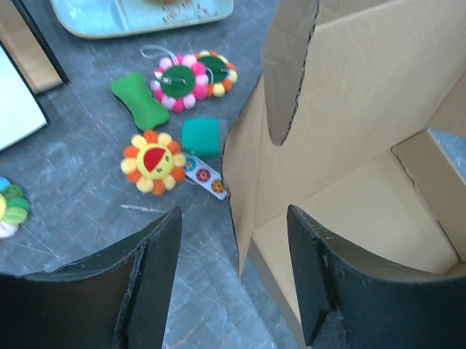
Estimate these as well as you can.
Depth-wise, along the approach, the flower sticker strip at (153,163) lies in front of the fingers by 12.3 cm.
The left-right offset of the pale plate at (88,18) with respect to the end effector is 17.8 cm left.
The TCP must translate sideways to align with the flower sticker strip at (153,163), by 8.7 cm left.
The straight-line distance between the gripper tips and the paper box at (369,181) is 29.2 cm.
